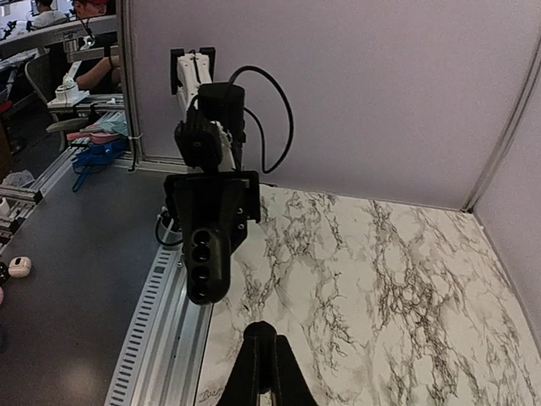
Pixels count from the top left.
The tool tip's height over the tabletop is 13.2 in.
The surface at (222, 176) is 10.1 in above the tabletop.
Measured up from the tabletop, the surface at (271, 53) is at 12.1 in.
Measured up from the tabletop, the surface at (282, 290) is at 0.0 in.
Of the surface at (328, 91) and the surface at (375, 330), the surface at (375, 330) is lower.
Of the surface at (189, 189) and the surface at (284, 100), the surface at (189, 189) is higher.
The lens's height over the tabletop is 17.2 in.
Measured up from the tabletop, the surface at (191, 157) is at 11.7 in.
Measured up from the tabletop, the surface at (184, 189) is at 10.1 in.
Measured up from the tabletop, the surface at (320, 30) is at 14.8 in.
